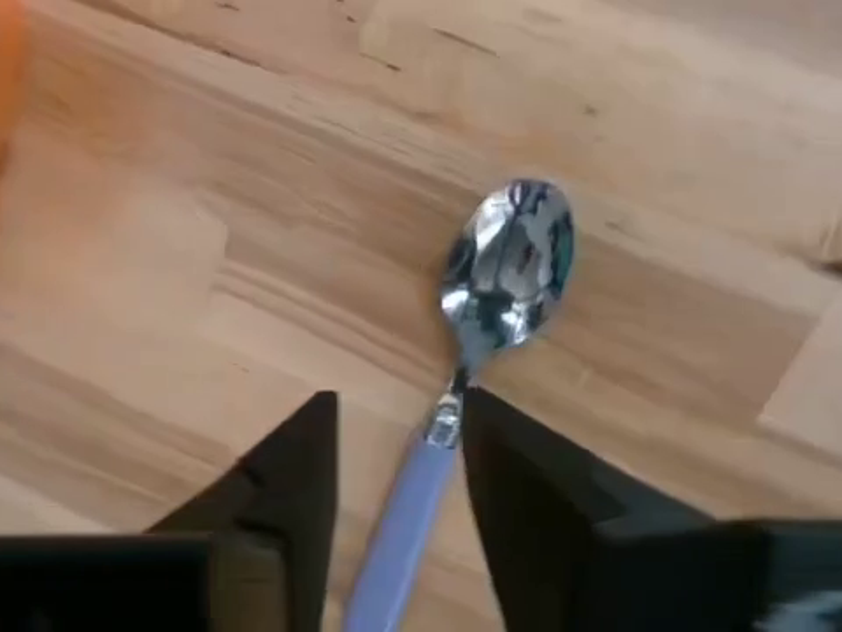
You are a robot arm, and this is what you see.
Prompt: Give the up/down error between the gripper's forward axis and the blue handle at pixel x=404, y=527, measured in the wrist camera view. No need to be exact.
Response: 7 cm down

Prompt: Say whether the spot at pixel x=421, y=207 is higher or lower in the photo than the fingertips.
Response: Higher

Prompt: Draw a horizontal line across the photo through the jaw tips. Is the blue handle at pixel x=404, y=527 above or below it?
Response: Below

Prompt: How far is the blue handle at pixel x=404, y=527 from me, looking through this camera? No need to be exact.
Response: Approx. 18 cm

